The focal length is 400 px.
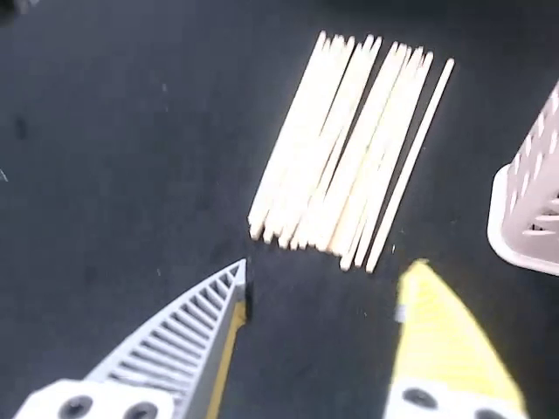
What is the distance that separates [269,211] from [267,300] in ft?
0.183

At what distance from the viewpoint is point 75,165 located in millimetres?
311

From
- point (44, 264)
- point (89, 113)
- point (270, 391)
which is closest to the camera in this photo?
point (270, 391)

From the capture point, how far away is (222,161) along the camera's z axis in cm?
28.9

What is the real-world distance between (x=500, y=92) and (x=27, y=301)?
0.348 metres

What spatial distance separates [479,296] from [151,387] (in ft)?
0.621

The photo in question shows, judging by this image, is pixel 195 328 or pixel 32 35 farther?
pixel 32 35

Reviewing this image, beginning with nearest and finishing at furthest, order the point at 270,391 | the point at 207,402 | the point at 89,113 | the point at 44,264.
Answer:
1. the point at 207,402
2. the point at 270,391
3. the point at 44,264
4. the point at 89,113

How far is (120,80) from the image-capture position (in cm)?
35.2

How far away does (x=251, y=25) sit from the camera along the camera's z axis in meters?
0.359

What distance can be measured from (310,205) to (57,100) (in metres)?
0.253

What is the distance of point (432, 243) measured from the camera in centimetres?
23.1

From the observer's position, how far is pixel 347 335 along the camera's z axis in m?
0.214

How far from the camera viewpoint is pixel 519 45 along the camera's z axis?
0.295 metres

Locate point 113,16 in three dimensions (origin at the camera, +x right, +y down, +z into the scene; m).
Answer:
(-0.158, -0.190, 0.403)

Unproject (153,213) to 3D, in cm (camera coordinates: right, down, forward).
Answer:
(-8.1, 0.7, 27.7)

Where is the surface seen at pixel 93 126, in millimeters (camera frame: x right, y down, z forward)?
(-146, -64, 329)

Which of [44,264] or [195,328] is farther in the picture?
[44,264]

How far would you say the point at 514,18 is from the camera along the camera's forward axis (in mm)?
310

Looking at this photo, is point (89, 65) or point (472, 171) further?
point (89, 65)

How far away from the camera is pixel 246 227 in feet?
0.846

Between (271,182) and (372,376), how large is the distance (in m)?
0.128

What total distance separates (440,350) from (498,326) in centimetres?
13.7
